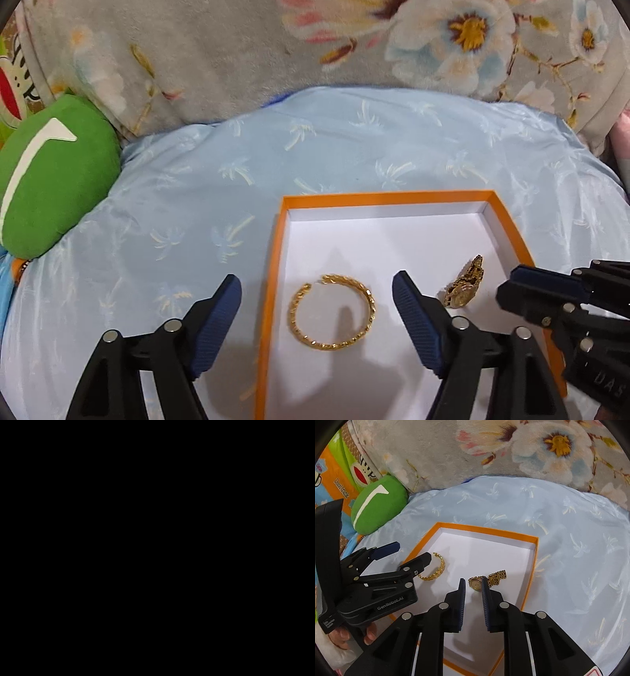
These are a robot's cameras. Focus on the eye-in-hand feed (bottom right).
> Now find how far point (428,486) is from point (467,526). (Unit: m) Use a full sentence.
Taking depth into account, point (467,526) and point (428,486) are 0.334 m apart.
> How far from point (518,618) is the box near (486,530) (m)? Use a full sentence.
Taking depth into account, the box near (486,530) and point (518,618) are 0.164 m apart.
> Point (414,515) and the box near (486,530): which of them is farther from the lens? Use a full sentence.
Comparing how far point (414,515) and the box near (486,530) are from the camera, the farther is point (414,515).
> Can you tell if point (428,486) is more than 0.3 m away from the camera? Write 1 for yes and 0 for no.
1
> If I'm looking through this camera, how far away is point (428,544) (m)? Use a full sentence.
The depth at point (428,544) is 0.244 m.
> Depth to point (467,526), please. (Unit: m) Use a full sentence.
Point (467,526) is at a depth of 0.223 m.
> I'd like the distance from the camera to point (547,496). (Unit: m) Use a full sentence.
By my estimate, point (547,496) is 0.211 m from the camera.
